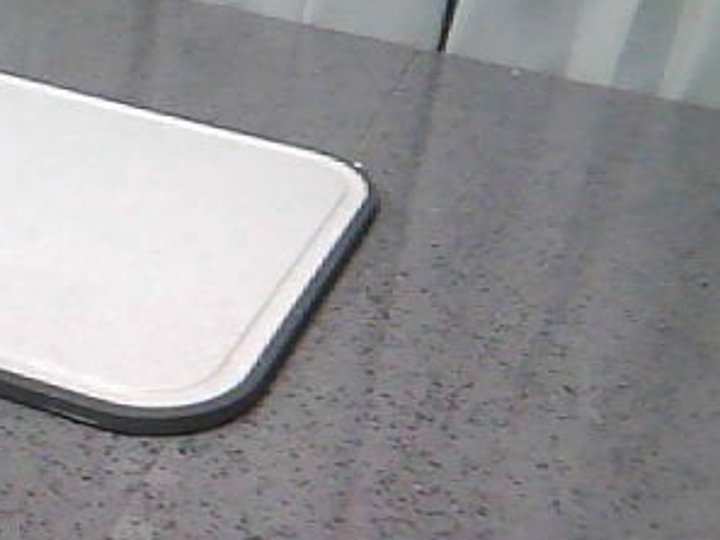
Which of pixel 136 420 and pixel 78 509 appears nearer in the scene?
pixel 78 509

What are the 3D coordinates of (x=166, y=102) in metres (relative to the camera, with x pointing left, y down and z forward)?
(0.103, -0.089, 0.635)

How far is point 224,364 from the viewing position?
41.3cm

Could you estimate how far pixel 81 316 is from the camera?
1.399 feet

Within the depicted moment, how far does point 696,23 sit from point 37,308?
466 millimetres

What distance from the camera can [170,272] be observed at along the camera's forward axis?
46.4 cm

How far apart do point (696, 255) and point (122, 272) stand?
269 millimetres

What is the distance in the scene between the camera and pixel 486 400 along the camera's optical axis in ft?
1.429

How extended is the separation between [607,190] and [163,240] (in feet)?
0.807

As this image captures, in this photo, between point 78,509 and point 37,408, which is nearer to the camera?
point 78,509

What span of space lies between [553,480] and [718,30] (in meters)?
0.415

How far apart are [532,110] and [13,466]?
17.15 inches

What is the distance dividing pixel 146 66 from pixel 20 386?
13.15 inches

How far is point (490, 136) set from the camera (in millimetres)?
663

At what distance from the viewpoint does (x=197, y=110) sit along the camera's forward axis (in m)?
0.633

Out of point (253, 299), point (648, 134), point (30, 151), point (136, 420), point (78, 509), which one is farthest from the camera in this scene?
point (648, 134)

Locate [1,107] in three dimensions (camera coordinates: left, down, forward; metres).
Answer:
(0.177, -0.081, 0.581)

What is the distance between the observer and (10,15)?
2.351 feet

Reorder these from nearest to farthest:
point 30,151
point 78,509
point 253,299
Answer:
1. point 78,509
2. point 253,299
3. point 30,151

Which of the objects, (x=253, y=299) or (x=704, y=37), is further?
(x=704, y=37)

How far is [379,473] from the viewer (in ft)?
1.270

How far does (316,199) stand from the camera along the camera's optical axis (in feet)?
1.785

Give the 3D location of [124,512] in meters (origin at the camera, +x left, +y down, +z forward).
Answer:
(0.070, 0.072, 0.348)
